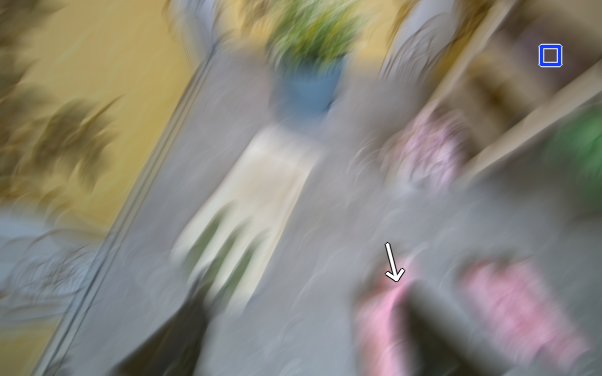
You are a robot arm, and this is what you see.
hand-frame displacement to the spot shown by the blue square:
Right: 29.6 cm; up: 10.2 cm; forward: 22.5 cm.
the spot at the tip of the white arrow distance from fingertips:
23.4 cm.
